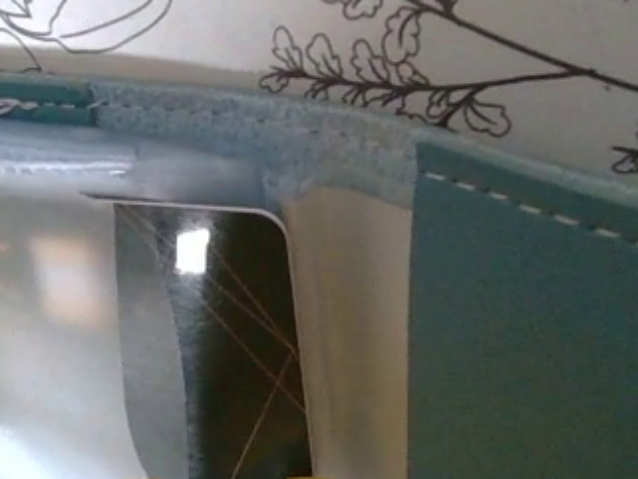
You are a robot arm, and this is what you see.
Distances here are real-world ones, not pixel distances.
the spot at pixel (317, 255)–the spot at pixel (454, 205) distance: 0.016 m
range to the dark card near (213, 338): 0.089 m
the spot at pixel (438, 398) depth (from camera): 0.079 m
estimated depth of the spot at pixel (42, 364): 0.104 m
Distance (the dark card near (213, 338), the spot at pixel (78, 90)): 0.033 m
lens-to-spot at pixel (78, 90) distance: 0.088 m
